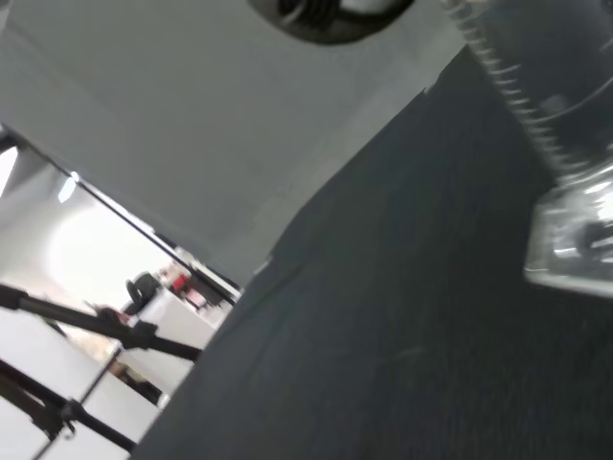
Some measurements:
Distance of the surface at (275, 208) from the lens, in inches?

~83.3 in

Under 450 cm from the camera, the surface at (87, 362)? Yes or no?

yes

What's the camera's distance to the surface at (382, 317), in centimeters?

~31.6 cm

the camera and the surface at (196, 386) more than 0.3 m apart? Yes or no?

yes

